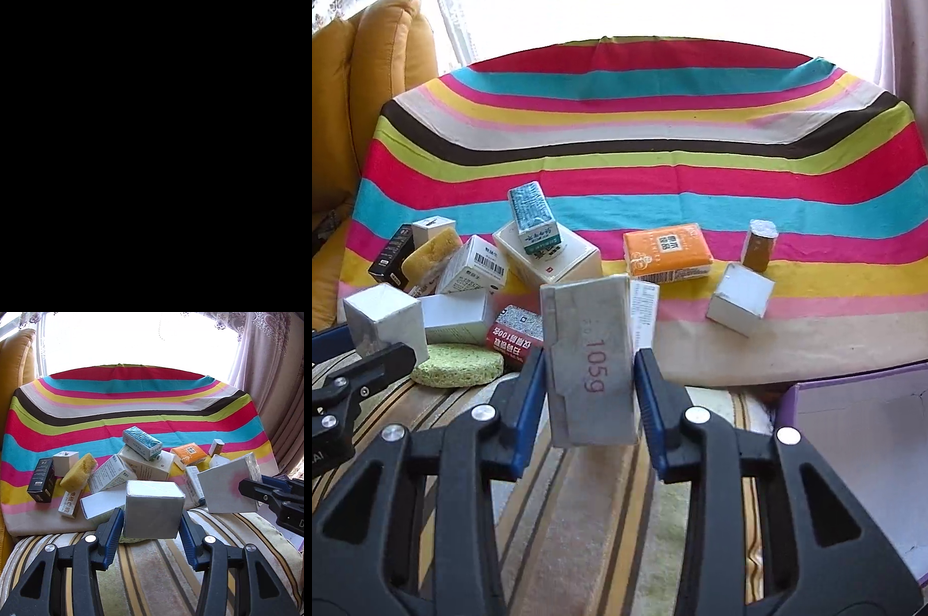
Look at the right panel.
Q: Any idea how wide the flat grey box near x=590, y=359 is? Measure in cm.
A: approximately 3.2 cm
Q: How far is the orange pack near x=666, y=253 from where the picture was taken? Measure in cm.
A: approximately 26.5 cm
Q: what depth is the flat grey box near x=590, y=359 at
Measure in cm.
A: approximately 11.0 cm
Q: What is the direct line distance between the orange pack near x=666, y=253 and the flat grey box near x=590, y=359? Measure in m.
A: approximately 0.175 m
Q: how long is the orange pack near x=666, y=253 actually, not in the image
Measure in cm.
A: approximately 7.6 cm
